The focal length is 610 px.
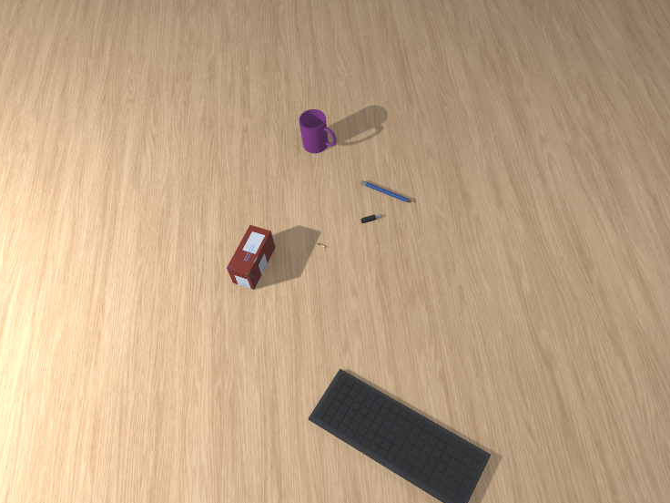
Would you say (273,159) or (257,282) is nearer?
(257,282)

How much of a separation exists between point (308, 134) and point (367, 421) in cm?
77.5

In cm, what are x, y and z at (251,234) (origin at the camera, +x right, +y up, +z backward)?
(-20.3, 4.1, -147.6)

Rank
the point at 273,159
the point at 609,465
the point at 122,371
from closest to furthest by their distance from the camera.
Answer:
1. the point at 609,465
2. the point at 122,371
3. the point at 273,159

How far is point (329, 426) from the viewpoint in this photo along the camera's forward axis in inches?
50.35

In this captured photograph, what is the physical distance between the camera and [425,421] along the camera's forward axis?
127.2 cm

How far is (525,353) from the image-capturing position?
135.1 cm

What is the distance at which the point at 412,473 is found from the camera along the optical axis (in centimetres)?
121.6

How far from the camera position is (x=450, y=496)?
3.903 ft

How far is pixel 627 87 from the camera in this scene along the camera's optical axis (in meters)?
1.750

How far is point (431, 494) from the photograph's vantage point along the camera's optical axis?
3.934ft

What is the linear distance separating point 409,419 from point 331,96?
991 millimetres

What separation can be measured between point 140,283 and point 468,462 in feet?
2.876

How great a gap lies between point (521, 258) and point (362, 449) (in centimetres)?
59.9

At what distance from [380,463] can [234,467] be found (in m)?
0.302

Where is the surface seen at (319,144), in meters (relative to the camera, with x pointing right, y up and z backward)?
(-0.042, 0.295, -1.673)

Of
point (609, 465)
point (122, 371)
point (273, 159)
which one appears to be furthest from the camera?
point (273, 159)

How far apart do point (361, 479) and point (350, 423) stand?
0.113 m

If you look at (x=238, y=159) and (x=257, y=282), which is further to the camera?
(x=238, y=159)

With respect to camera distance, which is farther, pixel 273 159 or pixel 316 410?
pixel 273 159

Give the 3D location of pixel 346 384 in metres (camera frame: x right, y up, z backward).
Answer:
(0.024, -0.288, -1.323)

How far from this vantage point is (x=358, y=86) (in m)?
1.828

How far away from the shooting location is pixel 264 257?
148.6 cm
